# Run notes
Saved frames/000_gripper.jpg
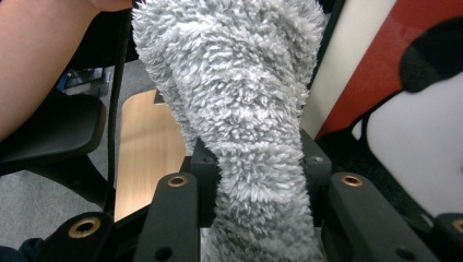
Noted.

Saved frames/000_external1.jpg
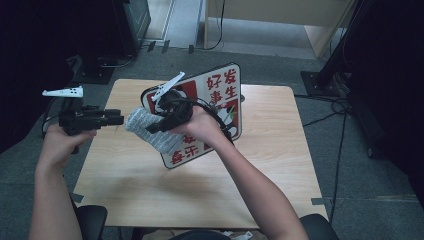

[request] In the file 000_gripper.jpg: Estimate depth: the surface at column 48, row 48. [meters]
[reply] I'd say 0.225 metres.
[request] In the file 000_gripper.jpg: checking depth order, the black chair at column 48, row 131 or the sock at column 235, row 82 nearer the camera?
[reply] The sock.
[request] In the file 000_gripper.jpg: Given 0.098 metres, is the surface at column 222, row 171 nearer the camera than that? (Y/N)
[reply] Y
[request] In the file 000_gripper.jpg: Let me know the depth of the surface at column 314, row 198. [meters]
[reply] It's about 0.078 metres away.
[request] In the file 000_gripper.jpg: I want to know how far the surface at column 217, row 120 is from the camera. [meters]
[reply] Roughly 0.078 metres.
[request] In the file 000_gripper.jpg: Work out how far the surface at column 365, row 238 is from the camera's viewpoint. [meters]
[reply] Roughly 0.050 metres from the viewpoint.
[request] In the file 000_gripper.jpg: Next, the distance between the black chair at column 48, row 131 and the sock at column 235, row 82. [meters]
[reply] Around 0.291 metres.
